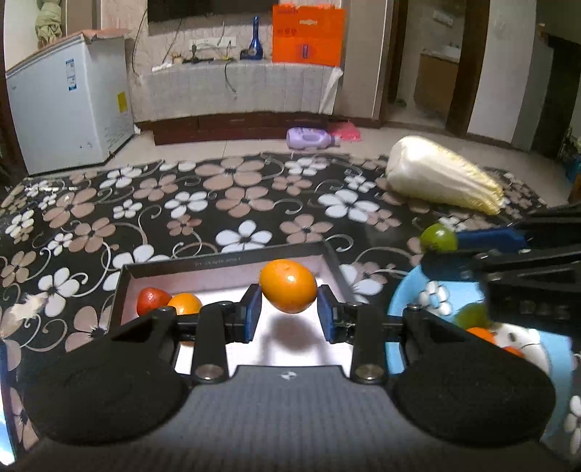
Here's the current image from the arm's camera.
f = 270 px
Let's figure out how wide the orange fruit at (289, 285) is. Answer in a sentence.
The breadth of the orange fruit at (289, 285) is about 3.6cm.

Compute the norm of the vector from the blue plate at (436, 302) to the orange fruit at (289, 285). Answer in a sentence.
Taking depth into account, the blue plate at (436, 302) and the orange fruit at (289, 285) are 15.6cm apart.

